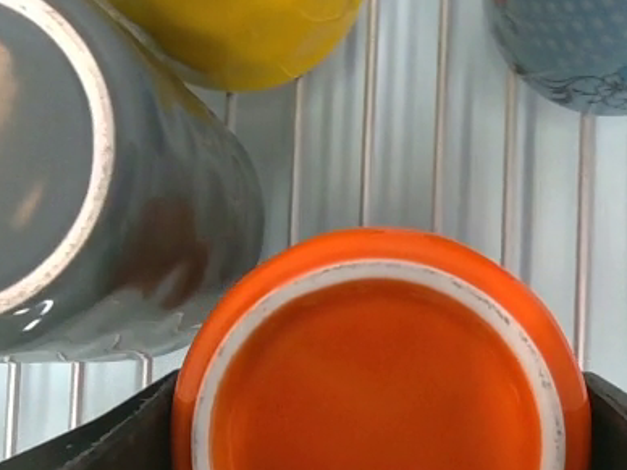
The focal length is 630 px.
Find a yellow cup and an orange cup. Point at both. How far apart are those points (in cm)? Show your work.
Yellow cup: pixel (246, 2), depth ≈ 16.2 cm
Orange cup: pixel (382, 406), depth ≈ 12.0 cm
Gap across the image ≈ 10.2 cm
Depth gap = 16.2 - 12.0 = 4.2 cm
Straight-line distance = √(gap across the image² + depth gap²) = √(10.2² + 4.2²) = 11.0 cm
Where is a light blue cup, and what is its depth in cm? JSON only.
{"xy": [613, 15], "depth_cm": 15.2}
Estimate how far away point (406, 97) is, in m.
0.248
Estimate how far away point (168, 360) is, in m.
0.250
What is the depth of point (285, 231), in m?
0.250
